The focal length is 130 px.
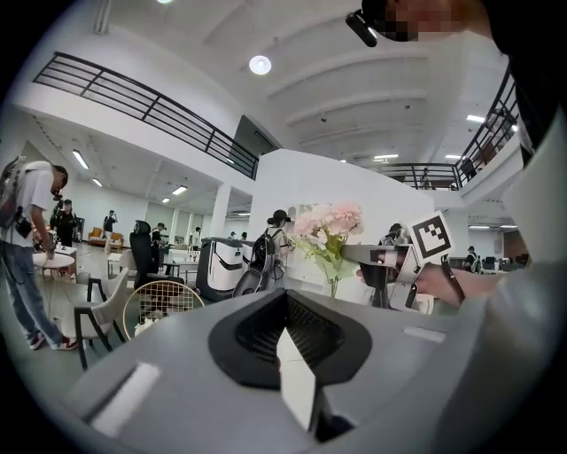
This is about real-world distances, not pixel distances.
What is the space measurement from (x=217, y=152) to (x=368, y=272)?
377.1cm

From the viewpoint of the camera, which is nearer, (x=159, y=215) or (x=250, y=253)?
(x=250, y=253)

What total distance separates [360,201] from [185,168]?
11.524 ft

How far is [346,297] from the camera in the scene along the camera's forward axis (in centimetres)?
202.9

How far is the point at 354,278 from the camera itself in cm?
201.8

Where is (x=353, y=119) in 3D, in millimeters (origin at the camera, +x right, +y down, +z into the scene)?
(2931, -4472, 4371)

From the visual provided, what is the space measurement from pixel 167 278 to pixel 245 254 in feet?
4.909

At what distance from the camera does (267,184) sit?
3.458 metres

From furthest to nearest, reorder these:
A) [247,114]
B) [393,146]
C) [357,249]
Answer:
1. [393,146]
2. [247,114]
3. [357,249]

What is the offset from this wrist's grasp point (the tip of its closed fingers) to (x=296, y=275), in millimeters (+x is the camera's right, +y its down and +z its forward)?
(198, 744, 1933)

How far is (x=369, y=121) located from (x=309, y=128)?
2.691m

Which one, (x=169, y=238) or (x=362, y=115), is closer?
(x=362, y=115)

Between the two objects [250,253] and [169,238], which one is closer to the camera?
[250,253]

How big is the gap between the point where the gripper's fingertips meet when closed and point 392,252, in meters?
0.174

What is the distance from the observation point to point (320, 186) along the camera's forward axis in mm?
2672

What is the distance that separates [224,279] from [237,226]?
17.855 ft

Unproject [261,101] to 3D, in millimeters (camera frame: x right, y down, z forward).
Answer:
(-776, -4459, 3754)

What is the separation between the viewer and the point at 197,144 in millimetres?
2452

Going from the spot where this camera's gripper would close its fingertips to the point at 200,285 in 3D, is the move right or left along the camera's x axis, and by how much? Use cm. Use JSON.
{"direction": "left", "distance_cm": 146.4}

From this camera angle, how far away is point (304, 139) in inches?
237.65

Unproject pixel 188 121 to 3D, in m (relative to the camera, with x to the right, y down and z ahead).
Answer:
(-2.105, -2.293, 2.136)

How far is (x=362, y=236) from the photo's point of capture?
6.895 ft

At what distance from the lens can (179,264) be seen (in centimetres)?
202.6

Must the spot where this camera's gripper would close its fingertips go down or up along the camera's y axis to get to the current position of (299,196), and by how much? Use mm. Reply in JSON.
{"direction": "up", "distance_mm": 693}

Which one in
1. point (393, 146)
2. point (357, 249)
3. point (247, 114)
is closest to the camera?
point (357, 249)

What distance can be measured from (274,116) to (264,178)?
10.178 ft

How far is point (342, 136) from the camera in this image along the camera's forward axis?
529.7cm
